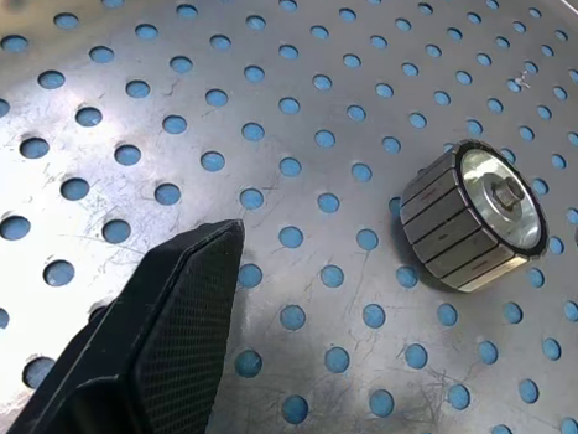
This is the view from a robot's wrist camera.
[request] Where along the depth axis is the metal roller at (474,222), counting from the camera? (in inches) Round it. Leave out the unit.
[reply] 4
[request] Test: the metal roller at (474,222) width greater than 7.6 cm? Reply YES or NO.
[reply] NO.
